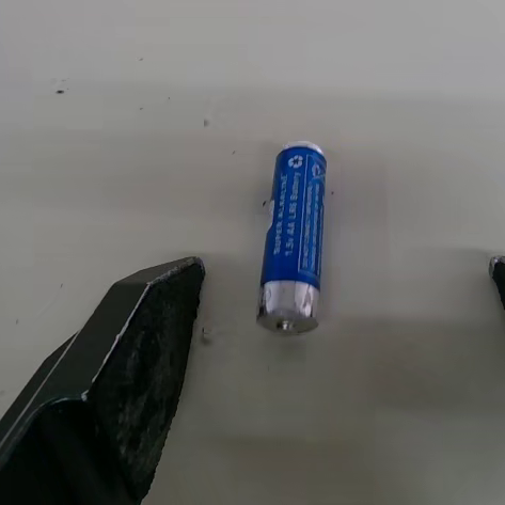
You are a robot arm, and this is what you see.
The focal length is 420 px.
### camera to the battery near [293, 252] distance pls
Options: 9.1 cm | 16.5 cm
9.1 cm

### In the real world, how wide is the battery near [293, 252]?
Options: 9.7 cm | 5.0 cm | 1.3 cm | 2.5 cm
1.3 cm

